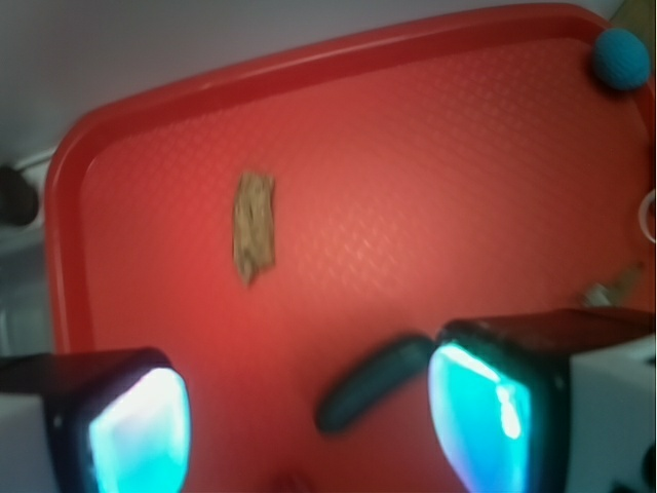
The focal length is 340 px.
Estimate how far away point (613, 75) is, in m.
0.18
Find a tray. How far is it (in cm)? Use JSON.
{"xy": [71, 206], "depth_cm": 21.1}
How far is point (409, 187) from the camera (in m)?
0.20
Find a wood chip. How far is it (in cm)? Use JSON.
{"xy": [254, 226], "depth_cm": 19.2}
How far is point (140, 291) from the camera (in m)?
0.20
